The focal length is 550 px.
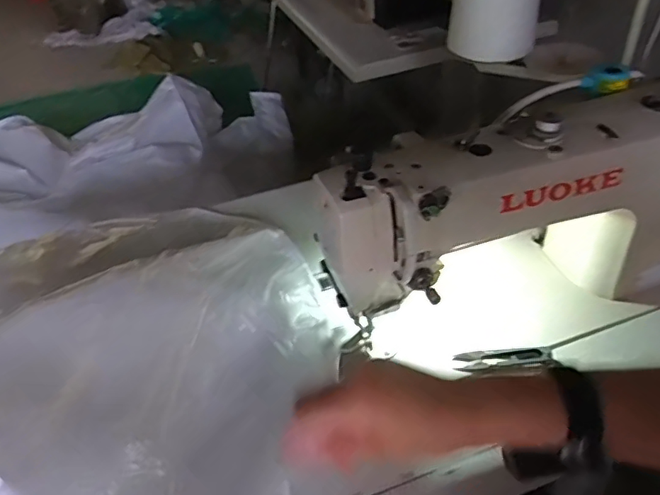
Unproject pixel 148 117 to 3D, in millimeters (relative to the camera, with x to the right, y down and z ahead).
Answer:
(-567, -407, 1717)

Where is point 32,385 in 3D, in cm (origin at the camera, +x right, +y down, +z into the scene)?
(-24.3, 11.3, 45.4)

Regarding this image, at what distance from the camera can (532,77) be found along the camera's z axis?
0.98 m

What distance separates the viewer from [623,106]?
55.0 centimetres

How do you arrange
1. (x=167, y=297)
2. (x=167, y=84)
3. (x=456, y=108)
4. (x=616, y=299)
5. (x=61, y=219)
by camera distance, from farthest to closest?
(x=167, y=84) → (x=61, y=219) → (x=456, y=108) → (x=616, y=299) → (x=167, y=297)

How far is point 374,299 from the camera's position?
0.53m

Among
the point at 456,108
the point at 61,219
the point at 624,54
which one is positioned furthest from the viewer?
the point at 61,219

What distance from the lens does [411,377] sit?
0.40m

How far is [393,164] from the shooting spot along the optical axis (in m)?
0.48

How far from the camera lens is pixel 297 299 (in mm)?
635

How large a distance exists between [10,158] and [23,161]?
44 millimetres

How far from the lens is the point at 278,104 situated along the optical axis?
1982mm

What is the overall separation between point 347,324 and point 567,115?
0.32 meters

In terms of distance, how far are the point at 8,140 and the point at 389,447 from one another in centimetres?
190.2

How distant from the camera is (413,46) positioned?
129.8cm

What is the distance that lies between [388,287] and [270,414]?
0.16 m

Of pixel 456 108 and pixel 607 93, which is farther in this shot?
pixel 456 108

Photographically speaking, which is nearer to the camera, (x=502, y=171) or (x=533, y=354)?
(x=502, y=171)

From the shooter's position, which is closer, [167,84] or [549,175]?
[549,175]

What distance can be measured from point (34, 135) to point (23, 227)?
0.45m

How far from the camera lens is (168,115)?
1.74 m

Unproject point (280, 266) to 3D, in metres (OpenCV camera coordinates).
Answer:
(-0.061, 0.023, 0.669)

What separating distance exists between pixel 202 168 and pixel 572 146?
4.130 ft
